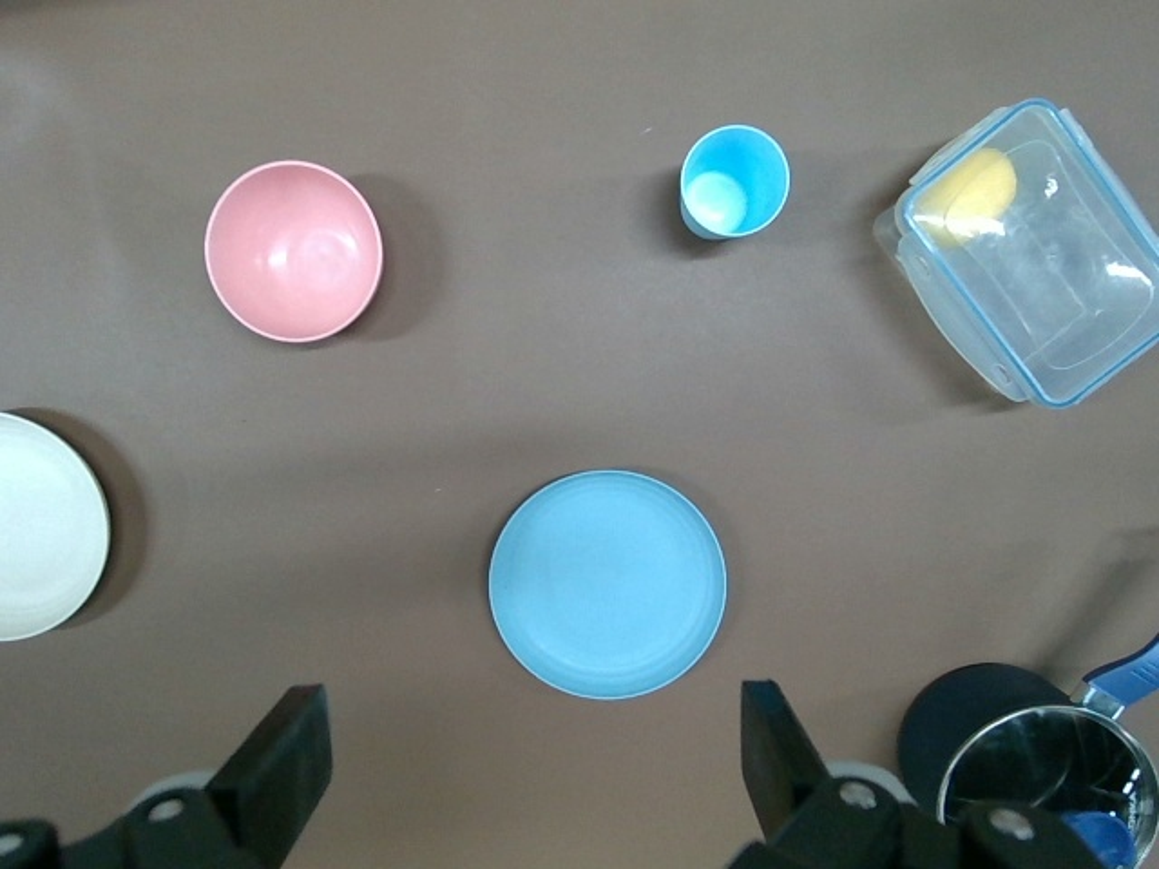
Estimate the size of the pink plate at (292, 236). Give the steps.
Physical size ≈ 13.5 cm
Edge pixels: (229, 187), (358, 316)
Size in the image = √((358 - 229)² + (316 - 187)²) = 182 px
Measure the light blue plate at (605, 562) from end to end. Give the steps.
Physical size ≈ 20.3 cm
Edge pixels: (489, 584), (725, 584)
Size in the image = 725 - 489 = 236 px
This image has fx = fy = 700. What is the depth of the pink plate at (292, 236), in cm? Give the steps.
Distance from the camera = focal length × physical size / size in the image = 700 × 13.5 / 182 = 51.9 cm
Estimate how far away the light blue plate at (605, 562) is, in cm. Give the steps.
Distance from the camera = focal length × physical size / size in the image = 700 × 20.3 / 236 = 60.2 cm
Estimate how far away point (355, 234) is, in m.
0.564
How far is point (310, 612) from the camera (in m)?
0.622
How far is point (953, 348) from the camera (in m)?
0.588
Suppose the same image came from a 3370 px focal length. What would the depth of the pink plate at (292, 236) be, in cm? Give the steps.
Distance from the camera = focal length × physical size / size in the image = 3370 × 13.5 / 182 = 250.0 cm
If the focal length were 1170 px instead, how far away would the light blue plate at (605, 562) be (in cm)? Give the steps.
Distance from the camera = focal length × physical size / size in the image = 1170 × 20.3 / 236 = 100.6 cm
